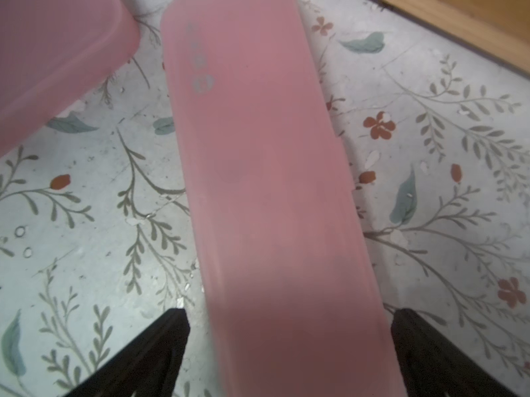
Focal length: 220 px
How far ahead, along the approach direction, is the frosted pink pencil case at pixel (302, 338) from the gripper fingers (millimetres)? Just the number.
7
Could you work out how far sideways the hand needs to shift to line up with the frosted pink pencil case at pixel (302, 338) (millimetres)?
right 6
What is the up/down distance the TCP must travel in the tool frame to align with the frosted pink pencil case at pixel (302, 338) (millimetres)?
down 19
